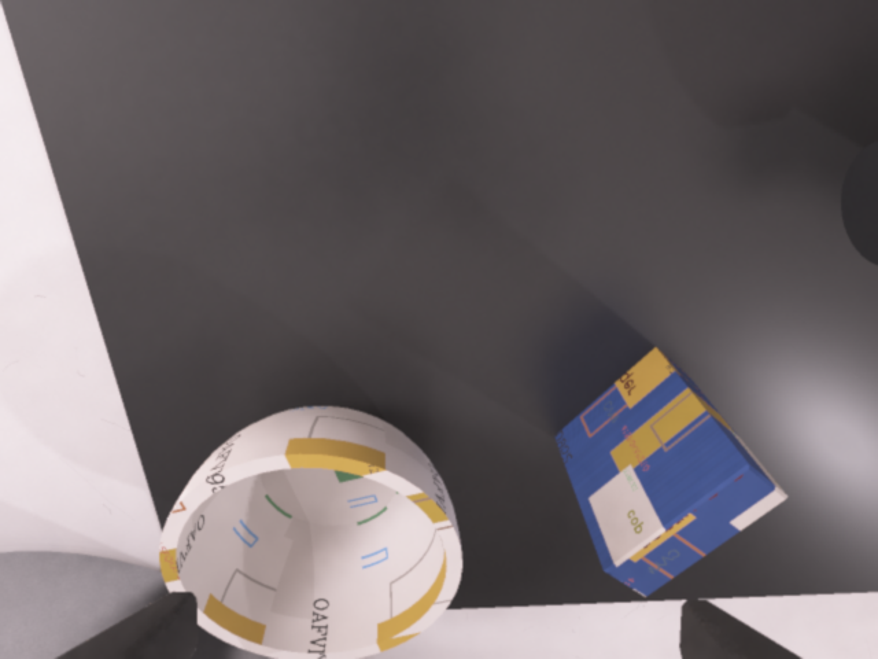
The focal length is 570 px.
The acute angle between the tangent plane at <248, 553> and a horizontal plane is 66 deg.
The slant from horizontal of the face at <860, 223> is 90 deg.
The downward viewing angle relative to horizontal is 62 deg.
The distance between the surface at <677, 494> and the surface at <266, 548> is 5.5 inches.
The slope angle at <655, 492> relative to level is 90 deg.
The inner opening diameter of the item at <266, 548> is 3.1 inches.
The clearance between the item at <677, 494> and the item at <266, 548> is 1.5 inches.
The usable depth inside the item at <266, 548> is 1.6 inches.
